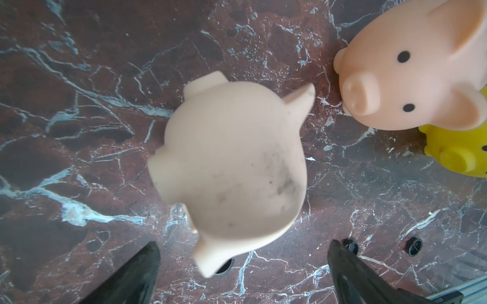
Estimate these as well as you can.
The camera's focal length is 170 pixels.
Prompt: What's the forward offset of the peach rounded plastic piggy bank at 411,65 from the fingertips along the tool axis?
Options: 17 millimetres | 155 millimetres | 74 millimetres | 36 millimetres
Response: 74 millimetres

Prompt: Lateral offset, tool tip to the peach rounded plastic piggy bank at 411,65?
Options: 123 millimetres to the left | 123 millimetres to the right
Response: 123 millimetres to the right

